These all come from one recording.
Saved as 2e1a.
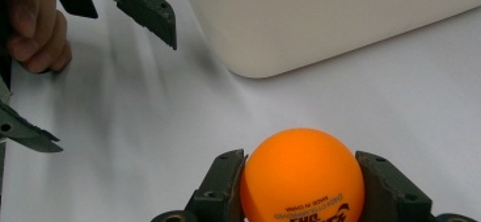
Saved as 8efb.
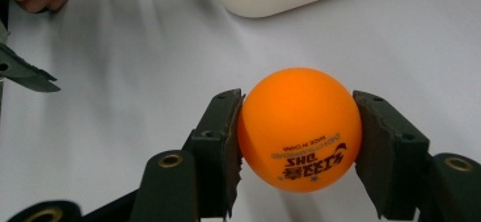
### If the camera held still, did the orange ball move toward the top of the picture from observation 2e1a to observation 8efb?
yes

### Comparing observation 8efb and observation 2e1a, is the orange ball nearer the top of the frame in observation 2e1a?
no

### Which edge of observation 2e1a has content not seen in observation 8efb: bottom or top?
top

